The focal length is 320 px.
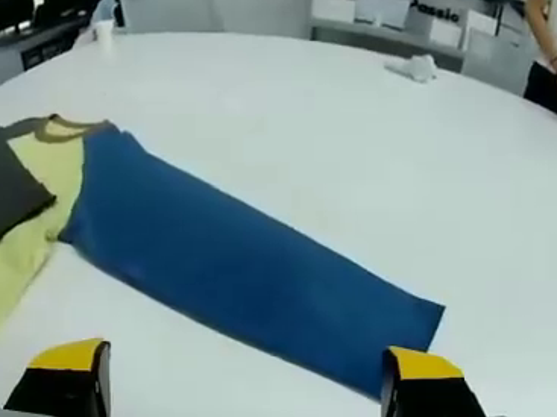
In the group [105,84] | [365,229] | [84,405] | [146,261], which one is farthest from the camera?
[105,84]

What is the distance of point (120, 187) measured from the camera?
0.946 ft

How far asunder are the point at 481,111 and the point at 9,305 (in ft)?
2.739

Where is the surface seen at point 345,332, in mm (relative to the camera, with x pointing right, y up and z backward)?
(46, -82, -199)

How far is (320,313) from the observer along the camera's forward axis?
21.0 centimetres

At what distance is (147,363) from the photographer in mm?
168

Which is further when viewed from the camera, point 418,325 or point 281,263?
point 281,263

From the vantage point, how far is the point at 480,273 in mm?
246

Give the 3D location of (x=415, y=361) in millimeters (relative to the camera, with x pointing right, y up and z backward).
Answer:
(47, -50, -91)

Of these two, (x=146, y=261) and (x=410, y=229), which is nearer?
(x=146, y=261)

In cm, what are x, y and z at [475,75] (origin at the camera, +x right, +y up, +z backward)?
(119.4, 76.6, -152.1)

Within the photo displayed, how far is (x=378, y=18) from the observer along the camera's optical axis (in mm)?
1848

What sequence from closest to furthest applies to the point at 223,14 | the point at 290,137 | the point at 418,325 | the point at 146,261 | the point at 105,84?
1. the point at 418,325
2. the point at 146,261
3. the point at 290,137
4. the point at 105,84
5. the point at 223,14

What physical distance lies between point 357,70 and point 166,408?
0.727m

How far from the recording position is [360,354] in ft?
0.614

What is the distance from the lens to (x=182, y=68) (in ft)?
1.977

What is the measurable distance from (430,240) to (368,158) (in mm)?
136

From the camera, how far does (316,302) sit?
21.7 cm

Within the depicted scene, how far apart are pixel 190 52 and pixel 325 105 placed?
1.454ft

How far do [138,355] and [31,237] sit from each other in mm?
156

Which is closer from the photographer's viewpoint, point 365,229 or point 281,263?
point 281,263

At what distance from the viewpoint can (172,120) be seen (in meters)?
0.411

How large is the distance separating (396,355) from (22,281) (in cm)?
25.8
